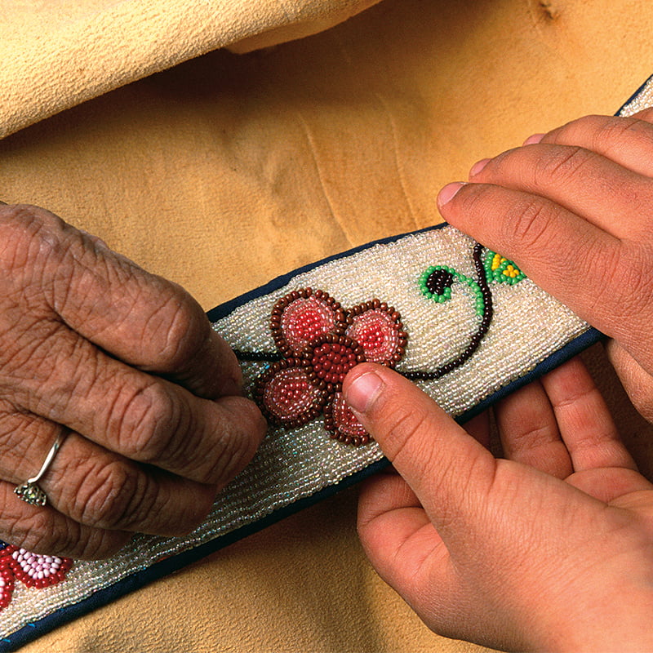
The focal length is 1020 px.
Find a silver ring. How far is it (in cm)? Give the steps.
Position in the image: (31, 483)
Opposite edges: (26, 503), (64, 430)
Size in pixels = √((64 - 26)² + (503 - 430)²) = 82 px
True size ≈ 2.0 cm
Depth = focal length · true size / size in pixels = 1020 · 2.0 / 82 = 24.9 cm
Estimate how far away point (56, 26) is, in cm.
31.1
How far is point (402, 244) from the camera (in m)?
0.32
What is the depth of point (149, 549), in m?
0.29
